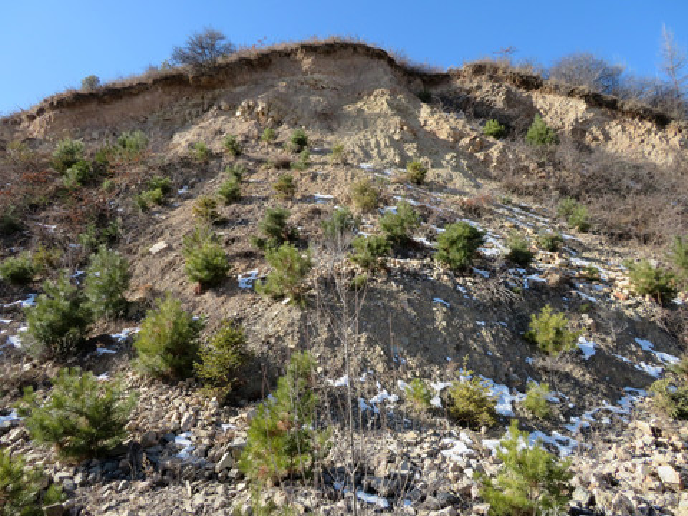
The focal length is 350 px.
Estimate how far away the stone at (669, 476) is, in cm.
316.8
